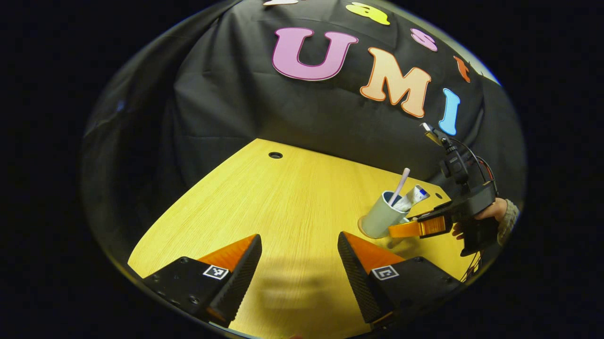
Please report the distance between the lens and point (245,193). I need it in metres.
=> Maybe 0.360 metres.
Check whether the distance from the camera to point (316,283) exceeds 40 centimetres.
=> Nope
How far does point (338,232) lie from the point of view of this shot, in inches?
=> Roughly 12.2 inches.
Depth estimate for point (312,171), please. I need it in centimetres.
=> Maybe 52.8 centimetres.
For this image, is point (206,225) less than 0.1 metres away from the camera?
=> Nope
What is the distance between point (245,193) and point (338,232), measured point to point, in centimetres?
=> About 24.8 centimetres.
